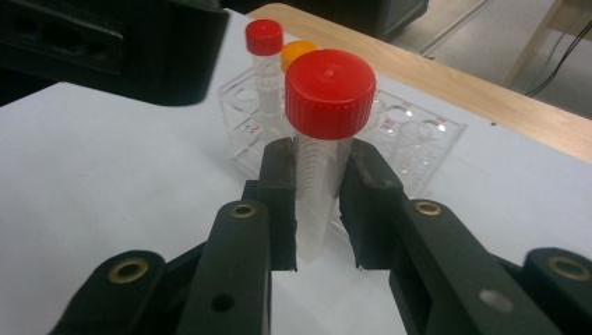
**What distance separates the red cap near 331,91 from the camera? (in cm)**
Roughly 5.9 cm.

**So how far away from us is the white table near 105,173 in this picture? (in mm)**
That's 263 mm.

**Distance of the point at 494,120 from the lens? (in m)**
That's 0.334 m.

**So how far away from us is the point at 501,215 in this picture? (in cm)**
The point at 501,215 sits about 23.6 cm away.

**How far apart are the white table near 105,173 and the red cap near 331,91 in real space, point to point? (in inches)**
Somewhere around 10.6 in.

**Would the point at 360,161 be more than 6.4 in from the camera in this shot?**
nope

